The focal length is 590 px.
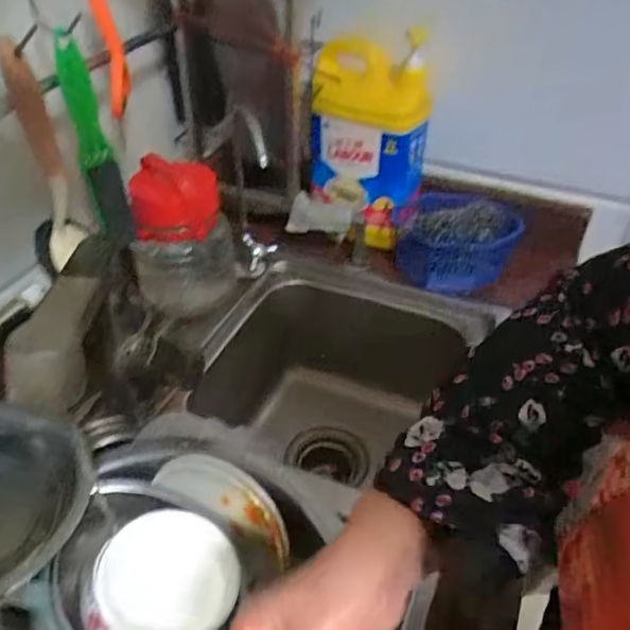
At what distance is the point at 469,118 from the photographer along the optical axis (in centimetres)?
85.4

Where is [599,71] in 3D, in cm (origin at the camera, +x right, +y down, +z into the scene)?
(44.0, -37.6, 91.9)

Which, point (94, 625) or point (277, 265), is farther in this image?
point (277, 265)

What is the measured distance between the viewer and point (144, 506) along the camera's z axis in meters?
0.566

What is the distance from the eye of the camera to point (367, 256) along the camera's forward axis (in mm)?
853

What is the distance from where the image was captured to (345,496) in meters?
0.549

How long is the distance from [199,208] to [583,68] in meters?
0.637

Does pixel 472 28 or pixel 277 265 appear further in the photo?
pixel 277 265

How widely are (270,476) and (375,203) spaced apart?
16.40 inches

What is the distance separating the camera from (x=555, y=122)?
0.971 metres

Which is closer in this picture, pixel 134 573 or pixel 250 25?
pixel 134 573

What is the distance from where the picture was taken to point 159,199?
64.0 centimetres

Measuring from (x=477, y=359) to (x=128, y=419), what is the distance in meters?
0.422

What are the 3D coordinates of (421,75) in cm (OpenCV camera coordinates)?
(13.1, -29.5, 73.4)

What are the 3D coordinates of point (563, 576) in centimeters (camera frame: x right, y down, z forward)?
(11.6, 12.2, 27.8)

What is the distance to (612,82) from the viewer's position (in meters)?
0.955

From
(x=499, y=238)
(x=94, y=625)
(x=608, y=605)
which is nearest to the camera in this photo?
(x=608, y=605)

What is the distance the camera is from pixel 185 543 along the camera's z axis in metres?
0.524

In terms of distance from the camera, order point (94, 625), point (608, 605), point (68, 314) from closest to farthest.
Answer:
point (608, 605)
point (94, 625)
point (68, 314)

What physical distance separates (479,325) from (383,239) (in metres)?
0.181

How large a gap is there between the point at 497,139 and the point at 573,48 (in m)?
0.159

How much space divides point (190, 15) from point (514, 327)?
22.58 inches

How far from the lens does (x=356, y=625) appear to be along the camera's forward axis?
0.300m
